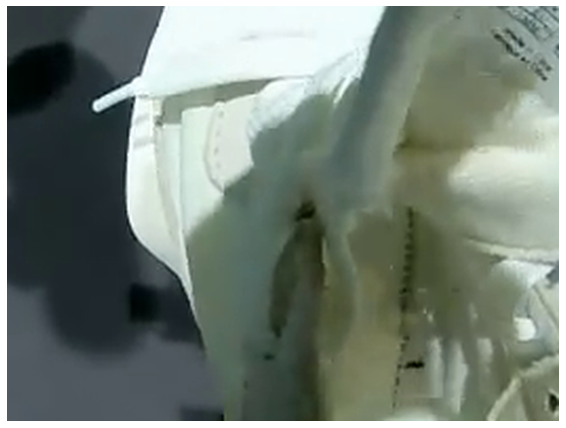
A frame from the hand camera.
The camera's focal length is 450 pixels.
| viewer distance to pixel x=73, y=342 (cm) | 21.5 |
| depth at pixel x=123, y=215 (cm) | 22.1 |
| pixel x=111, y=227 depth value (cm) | 22.0 |
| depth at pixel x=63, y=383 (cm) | 21.3 |
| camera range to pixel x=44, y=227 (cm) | 22.1 |
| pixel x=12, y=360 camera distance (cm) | 21.4 |
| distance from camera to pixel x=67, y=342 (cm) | 21.5 |
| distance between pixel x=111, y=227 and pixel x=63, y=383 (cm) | 9.2 |
